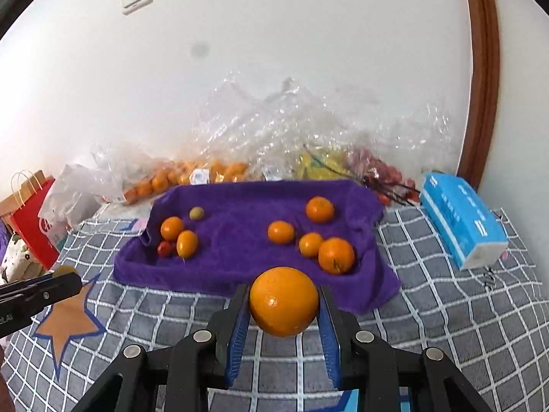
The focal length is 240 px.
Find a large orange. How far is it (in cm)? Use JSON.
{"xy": [284, 300], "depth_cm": 10.1}
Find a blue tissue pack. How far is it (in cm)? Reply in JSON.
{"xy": [472, 234], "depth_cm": 23.1}
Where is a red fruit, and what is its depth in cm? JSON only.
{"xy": [164, 248], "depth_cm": 31.8}
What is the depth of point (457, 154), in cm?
47.6
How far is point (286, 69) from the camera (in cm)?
40.5
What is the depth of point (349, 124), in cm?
42.4
